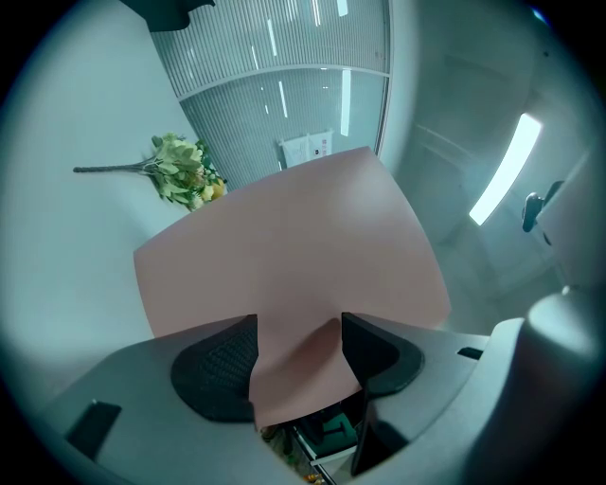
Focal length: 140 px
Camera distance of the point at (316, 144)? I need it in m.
about 1.098 metres

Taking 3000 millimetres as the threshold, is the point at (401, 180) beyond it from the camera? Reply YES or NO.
NO

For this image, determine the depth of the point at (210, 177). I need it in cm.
about 30.1 centimetres

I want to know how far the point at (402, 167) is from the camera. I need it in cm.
about 174.6 centimetres

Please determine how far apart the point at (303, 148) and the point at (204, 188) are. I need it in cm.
about 107.2 centimetres

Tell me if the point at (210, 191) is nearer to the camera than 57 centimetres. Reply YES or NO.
YES

